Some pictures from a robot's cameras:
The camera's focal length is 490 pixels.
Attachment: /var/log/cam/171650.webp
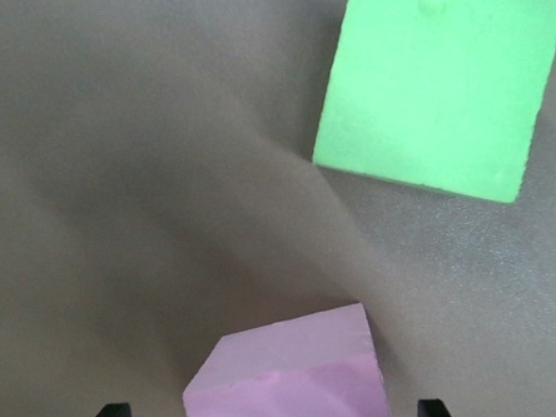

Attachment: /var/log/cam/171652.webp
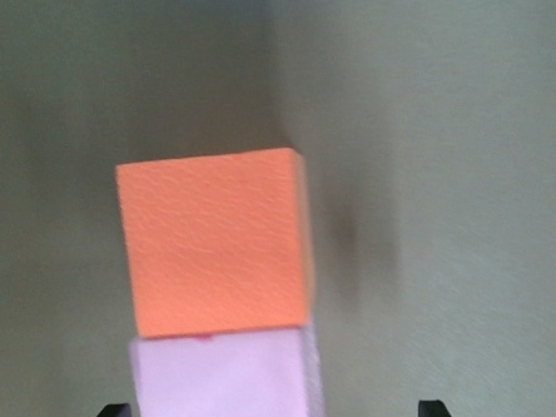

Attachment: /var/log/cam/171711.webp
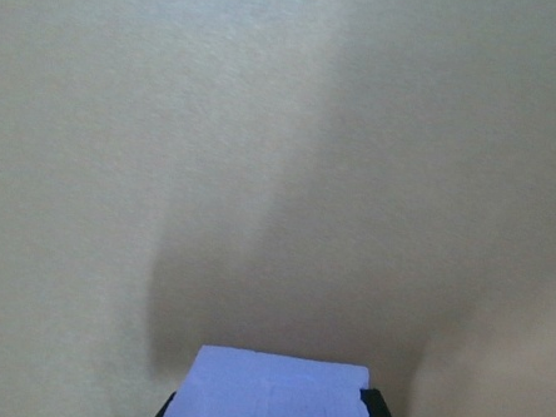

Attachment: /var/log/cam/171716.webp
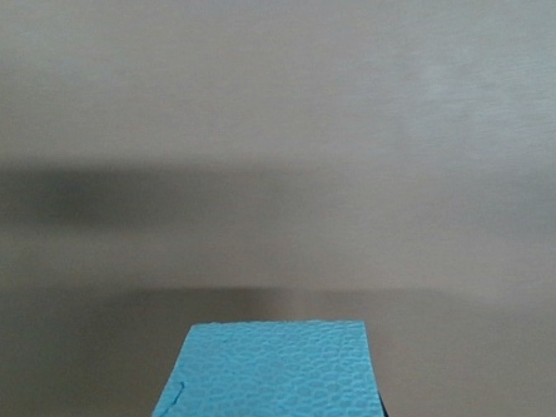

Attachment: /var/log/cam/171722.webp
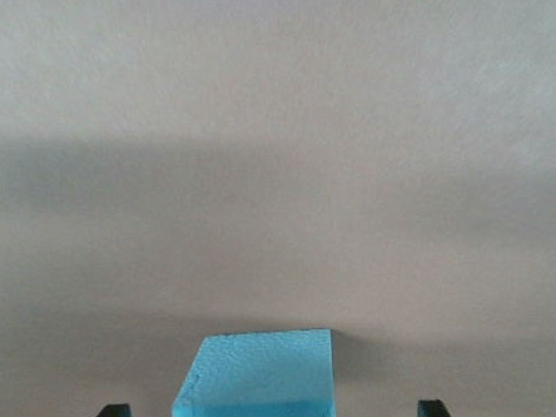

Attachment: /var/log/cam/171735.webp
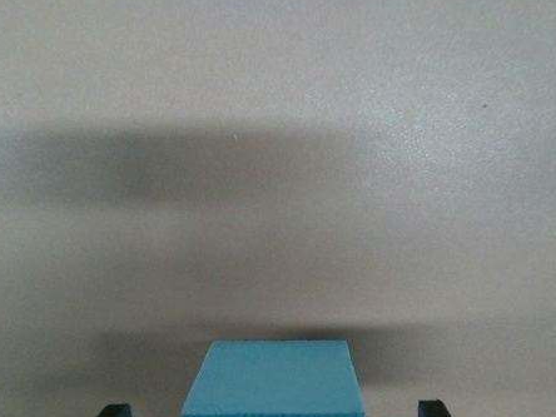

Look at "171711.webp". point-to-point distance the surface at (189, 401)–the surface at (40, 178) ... 0.088 m
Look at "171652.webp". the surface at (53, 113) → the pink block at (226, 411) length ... 0.157 m
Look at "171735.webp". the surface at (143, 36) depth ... 0.197 m
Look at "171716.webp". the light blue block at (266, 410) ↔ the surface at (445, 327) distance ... 0.141 m
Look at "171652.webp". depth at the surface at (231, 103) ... 0.222 m
